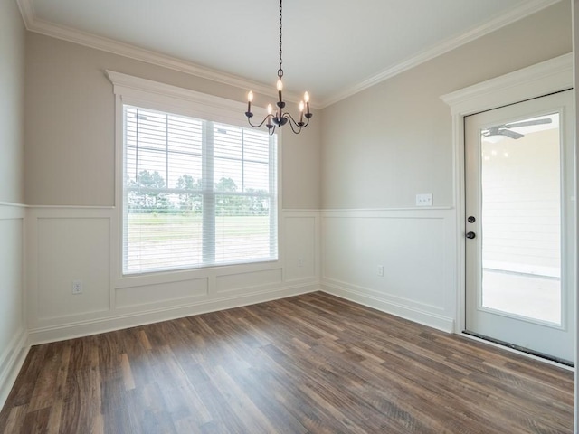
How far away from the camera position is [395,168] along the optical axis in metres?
3.35

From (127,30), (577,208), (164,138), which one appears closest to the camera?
(577,208)

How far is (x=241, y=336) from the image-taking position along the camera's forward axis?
272cm

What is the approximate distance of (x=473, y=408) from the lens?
1711mm

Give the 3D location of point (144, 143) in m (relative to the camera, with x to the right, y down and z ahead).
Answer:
(-1.53, -0.78, 3.06)

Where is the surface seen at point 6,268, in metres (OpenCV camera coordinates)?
(-1.98, 0.36, 2.04)

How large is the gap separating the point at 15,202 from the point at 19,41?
1.31 meters

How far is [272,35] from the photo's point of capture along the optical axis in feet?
8.99

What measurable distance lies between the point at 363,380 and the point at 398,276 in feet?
5.20

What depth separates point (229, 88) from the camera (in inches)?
141

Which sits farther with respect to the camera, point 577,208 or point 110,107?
point 110,107

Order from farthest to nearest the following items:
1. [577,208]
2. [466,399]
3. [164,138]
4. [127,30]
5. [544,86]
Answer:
[164,138]
[127,30]
[544,86]
[466,399]
[577,208]

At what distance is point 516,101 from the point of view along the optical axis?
2.43 m

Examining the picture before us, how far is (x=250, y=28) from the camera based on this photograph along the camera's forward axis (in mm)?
2639

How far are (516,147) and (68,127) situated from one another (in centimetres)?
398

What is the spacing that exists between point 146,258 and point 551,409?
11.2ft

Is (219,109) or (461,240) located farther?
(219,109)

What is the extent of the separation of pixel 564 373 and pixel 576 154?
5.91 feet

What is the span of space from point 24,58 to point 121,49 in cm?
79

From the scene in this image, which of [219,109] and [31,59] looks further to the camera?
[219,109]

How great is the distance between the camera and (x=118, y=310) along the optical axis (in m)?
2.93

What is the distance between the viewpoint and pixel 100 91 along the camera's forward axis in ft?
9.29

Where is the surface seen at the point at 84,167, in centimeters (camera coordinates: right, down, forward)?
(-195, -47, 277)
